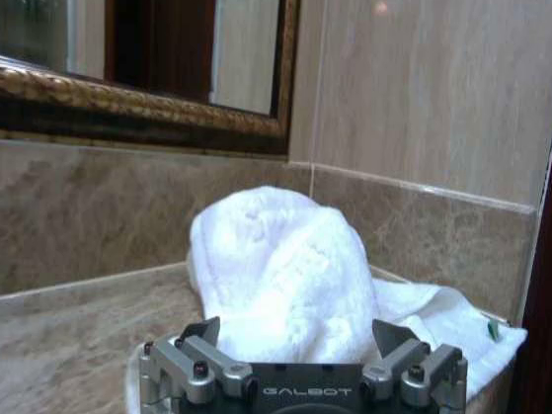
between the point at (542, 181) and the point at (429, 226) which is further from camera point at (429, 226)
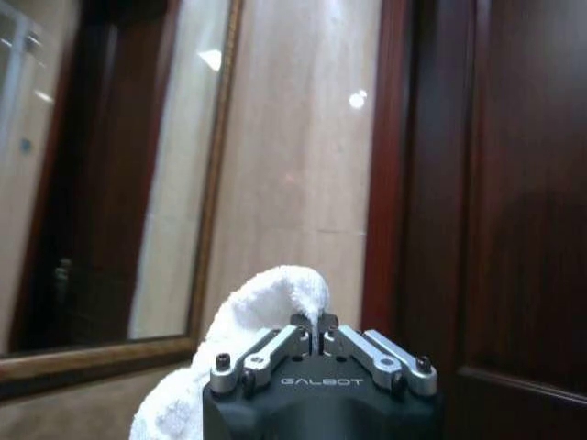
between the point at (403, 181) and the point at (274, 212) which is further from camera point at (274, 212)
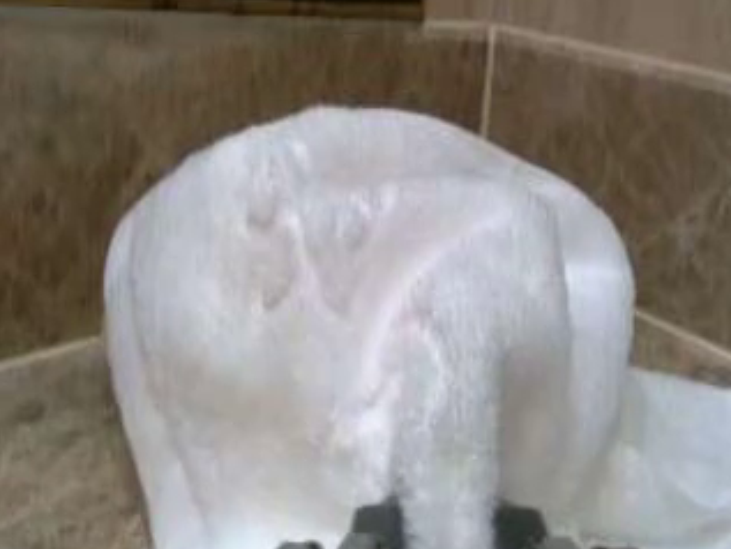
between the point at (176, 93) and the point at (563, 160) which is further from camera point at (563, 160)
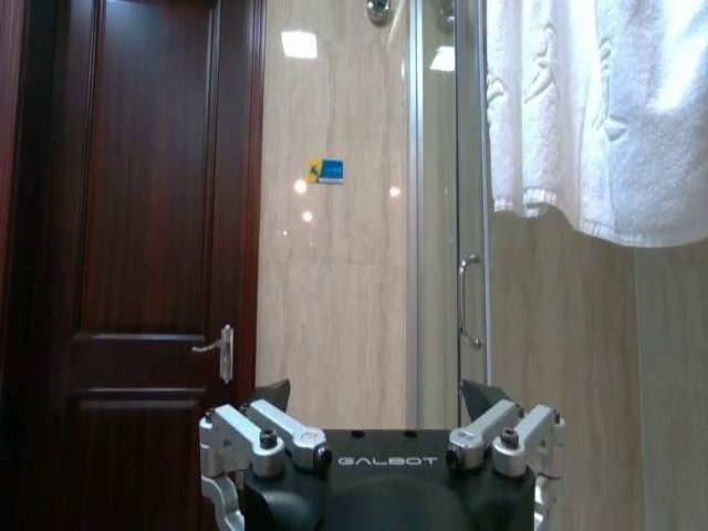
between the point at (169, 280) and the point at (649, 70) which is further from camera point at (169, 280)
